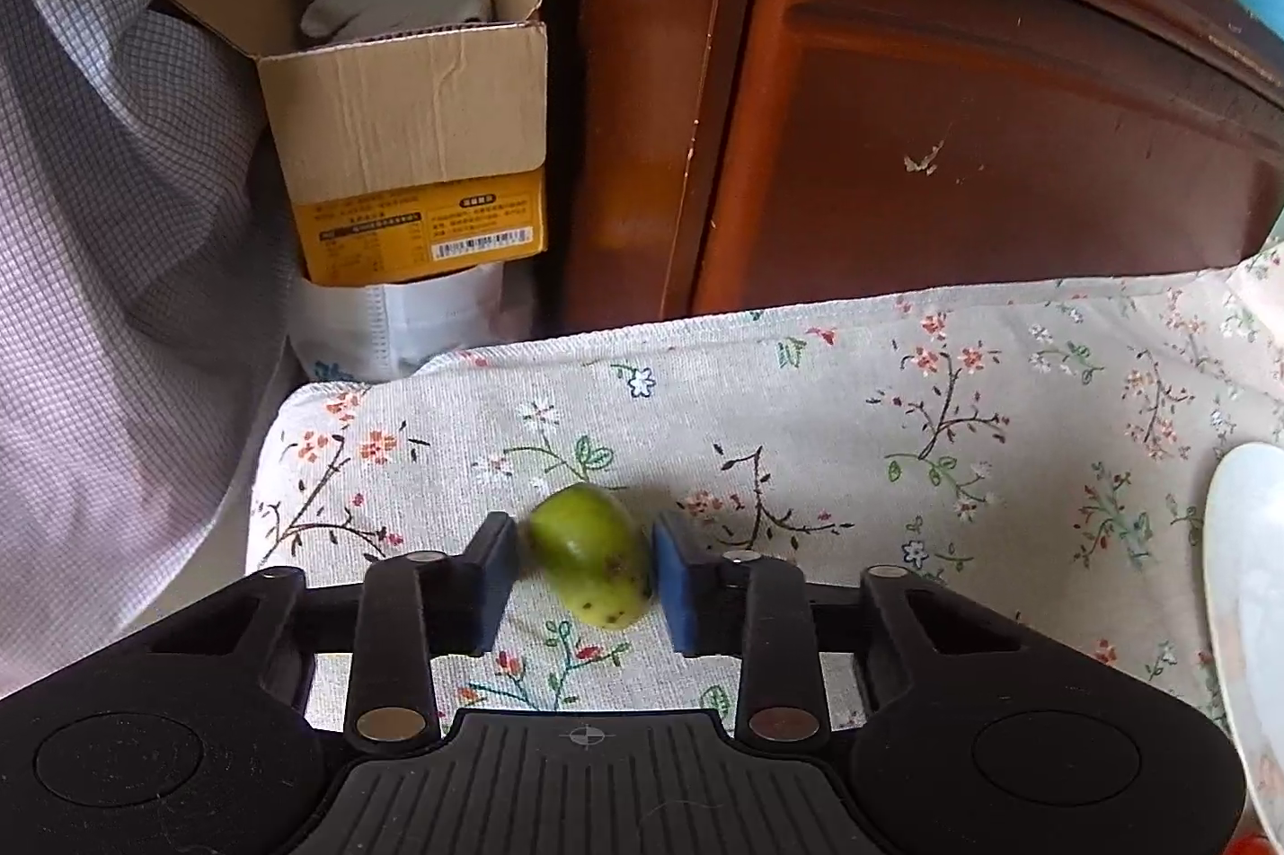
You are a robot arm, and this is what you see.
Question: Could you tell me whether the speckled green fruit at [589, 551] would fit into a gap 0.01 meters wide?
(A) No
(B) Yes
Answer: A

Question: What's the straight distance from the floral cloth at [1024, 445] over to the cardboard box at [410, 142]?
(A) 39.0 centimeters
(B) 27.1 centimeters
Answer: B

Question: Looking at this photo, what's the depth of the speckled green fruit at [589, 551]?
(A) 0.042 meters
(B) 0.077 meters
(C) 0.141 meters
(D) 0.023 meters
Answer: C

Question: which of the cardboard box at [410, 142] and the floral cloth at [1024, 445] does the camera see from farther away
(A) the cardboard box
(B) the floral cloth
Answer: A

